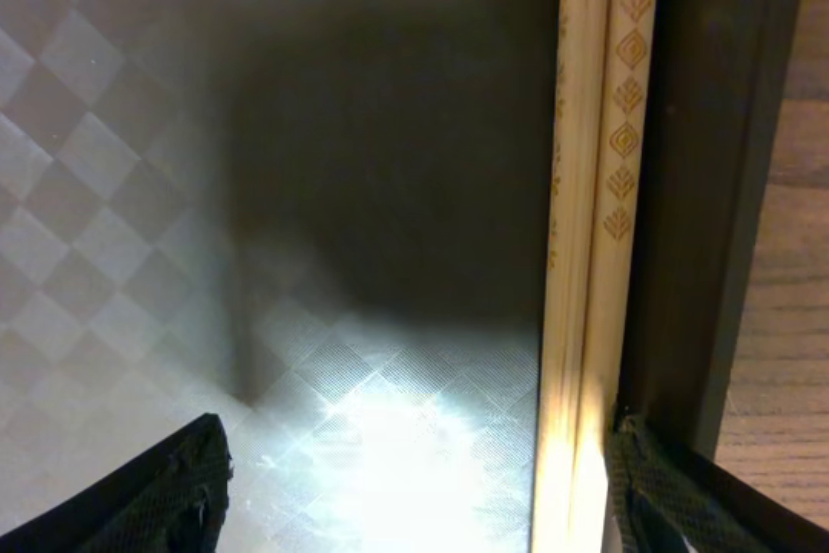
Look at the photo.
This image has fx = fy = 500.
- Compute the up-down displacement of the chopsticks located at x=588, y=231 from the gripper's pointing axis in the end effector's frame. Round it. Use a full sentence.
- To bring the jaws onto the chopsticks located at x=588, y=231 vertically in the wrist view, the gripper should travel 4 cm up.
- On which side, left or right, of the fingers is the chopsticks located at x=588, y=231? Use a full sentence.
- Measured against the claw, the chopsticks located at x=588, y=231 lie right.
